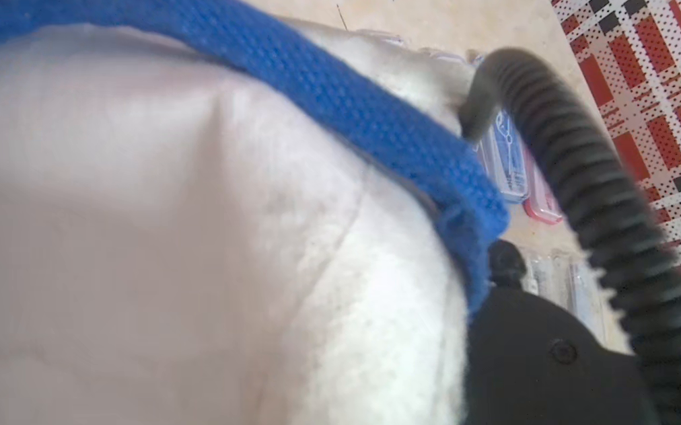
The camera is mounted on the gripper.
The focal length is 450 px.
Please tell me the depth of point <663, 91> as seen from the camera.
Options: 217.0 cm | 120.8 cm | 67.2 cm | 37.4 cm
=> 67.2 cm
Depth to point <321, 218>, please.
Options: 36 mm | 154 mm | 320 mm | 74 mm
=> 74 mm
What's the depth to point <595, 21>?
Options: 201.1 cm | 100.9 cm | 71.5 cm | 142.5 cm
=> 71.5 cm
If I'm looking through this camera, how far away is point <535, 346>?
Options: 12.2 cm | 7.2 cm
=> 12.2 cm
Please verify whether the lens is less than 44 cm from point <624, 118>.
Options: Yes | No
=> No
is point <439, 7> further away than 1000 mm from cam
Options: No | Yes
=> No
